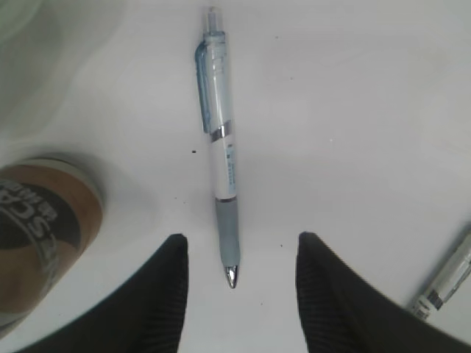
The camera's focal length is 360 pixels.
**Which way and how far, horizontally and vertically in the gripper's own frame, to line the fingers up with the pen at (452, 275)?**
0.118 metres right, 0.058 metres down

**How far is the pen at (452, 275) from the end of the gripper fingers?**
0.147 metres

